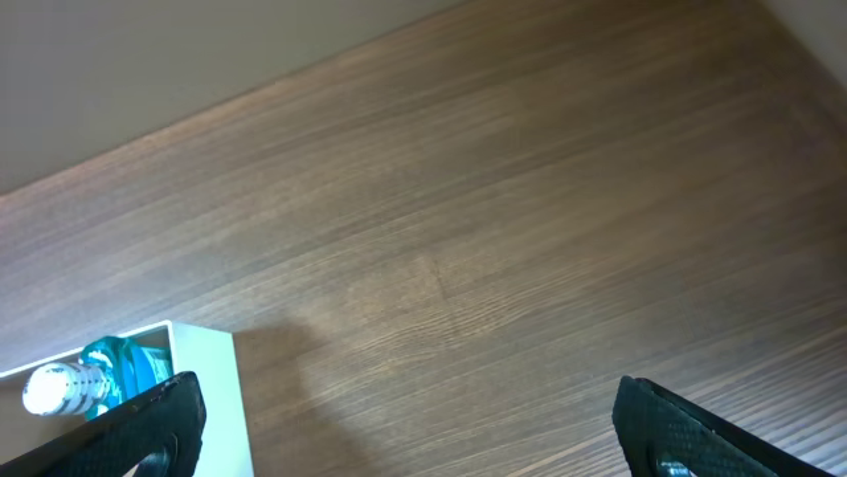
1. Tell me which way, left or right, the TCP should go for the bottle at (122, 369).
left
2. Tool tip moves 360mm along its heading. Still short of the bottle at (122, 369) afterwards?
nope
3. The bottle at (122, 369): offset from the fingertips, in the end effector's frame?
left: 220mm, down: 147mm, forward: 171mm
